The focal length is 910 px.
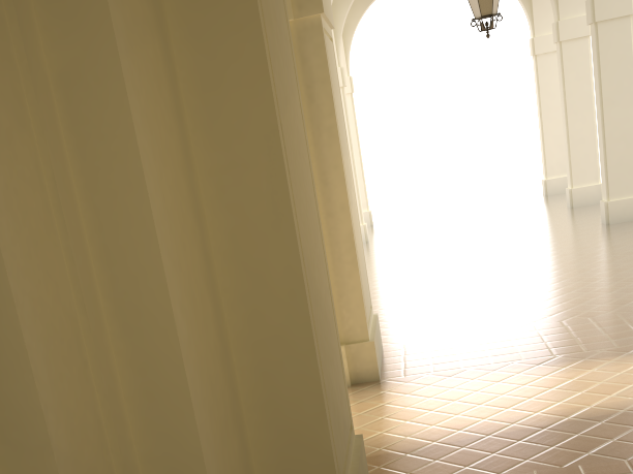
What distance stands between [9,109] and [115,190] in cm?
57

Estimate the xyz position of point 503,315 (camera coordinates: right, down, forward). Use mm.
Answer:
(2314, 984, 11501)

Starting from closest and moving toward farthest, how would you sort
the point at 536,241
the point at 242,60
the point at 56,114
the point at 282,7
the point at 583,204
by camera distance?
the point at 56,114 → the point at 242,60 → the point at 282,7 → the point at 536,241 → the point at 583,204

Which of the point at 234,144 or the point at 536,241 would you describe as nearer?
the point at 234,144

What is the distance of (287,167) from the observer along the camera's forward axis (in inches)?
189

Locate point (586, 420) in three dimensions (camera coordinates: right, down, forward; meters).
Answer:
(2.12, 1.43, 7.13)

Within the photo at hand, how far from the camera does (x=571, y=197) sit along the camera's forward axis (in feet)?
71.3

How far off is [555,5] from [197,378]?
19.0 metres

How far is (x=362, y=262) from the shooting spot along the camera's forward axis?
1008 centimetres

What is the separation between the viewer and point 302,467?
4.91 meters

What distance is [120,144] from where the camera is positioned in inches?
149

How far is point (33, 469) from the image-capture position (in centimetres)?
317

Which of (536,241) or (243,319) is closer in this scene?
(243,319)

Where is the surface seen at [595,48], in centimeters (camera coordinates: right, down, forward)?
(495, -327, 1774)

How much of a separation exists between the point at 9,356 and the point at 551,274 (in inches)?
456

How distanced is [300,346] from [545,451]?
8.77ft

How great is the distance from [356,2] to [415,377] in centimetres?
1781

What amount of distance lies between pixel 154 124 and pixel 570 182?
61.5 feet

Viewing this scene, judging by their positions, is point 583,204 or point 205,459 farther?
point 583,204

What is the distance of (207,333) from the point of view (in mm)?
4386

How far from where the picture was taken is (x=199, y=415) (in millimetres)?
3960

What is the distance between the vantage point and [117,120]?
3.78 m

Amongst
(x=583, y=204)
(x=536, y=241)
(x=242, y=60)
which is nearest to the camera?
(x=242, y=60)
